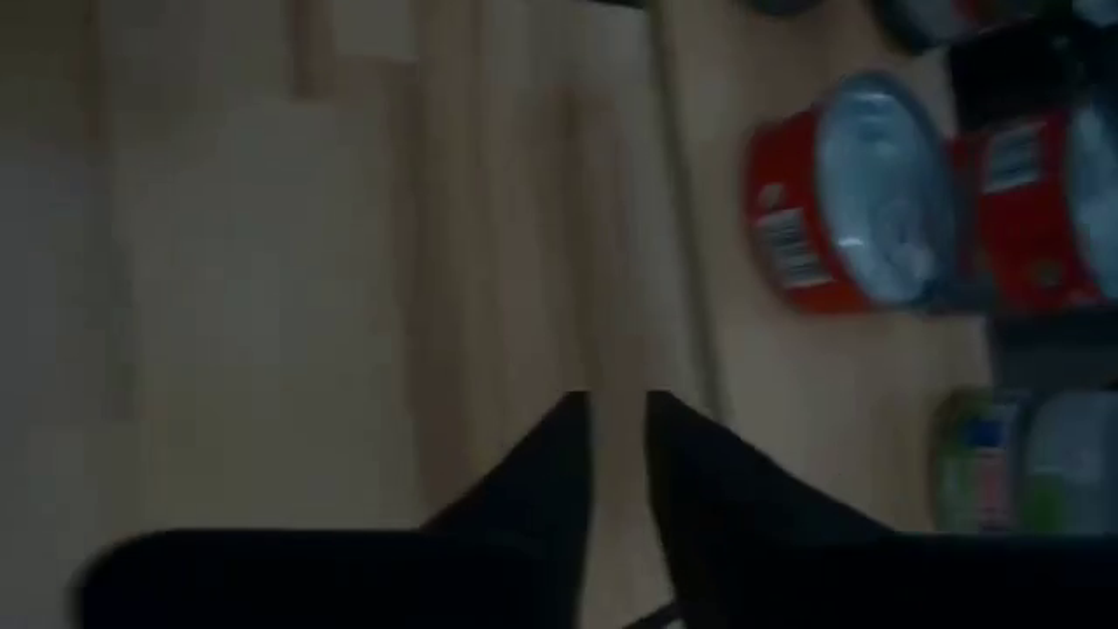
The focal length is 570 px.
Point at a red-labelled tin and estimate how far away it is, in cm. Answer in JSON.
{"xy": [851, 201], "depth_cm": 18.9}
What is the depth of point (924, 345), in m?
0.263
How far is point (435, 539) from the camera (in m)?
0.034
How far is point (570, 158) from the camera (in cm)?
34.6
